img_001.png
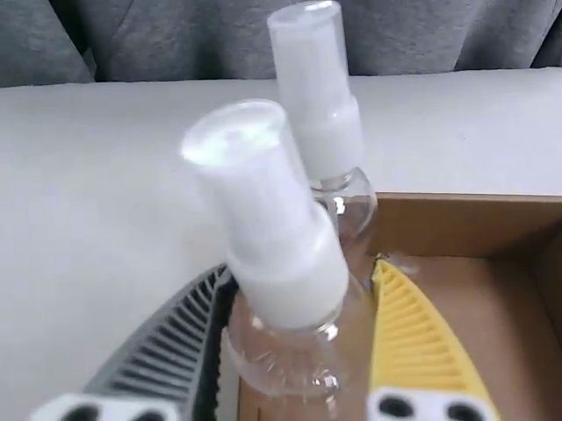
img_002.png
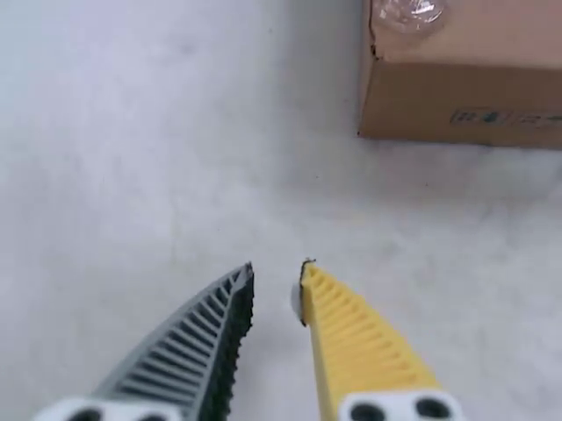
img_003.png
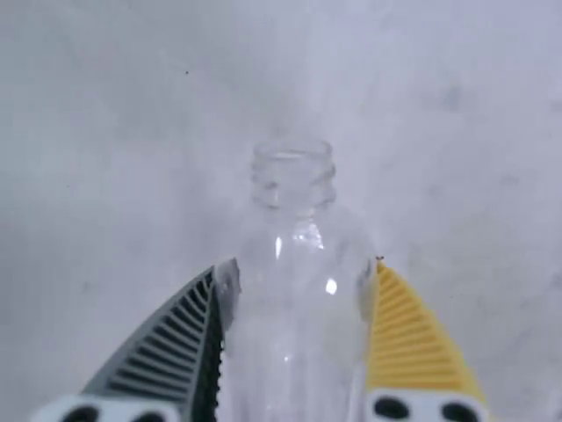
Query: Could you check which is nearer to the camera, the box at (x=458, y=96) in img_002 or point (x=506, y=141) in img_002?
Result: box at (x=458, y=96) in img_002
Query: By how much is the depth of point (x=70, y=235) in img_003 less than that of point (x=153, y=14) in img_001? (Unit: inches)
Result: 4.6
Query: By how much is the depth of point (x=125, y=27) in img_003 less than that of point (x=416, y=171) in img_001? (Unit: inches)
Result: 5.1
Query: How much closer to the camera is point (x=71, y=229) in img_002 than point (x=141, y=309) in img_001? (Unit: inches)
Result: 1.1
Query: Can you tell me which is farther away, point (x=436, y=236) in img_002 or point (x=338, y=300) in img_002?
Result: point (x=436, y=236) in img_002
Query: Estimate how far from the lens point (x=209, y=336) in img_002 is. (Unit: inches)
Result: 3.8
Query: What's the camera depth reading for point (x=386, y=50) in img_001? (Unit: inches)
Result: 12.2
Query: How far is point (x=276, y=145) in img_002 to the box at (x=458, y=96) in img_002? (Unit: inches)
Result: 3.1
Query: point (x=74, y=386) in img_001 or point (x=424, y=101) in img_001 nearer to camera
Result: point (x=74, y=386) in img_001
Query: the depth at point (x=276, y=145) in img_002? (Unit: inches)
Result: 7.3
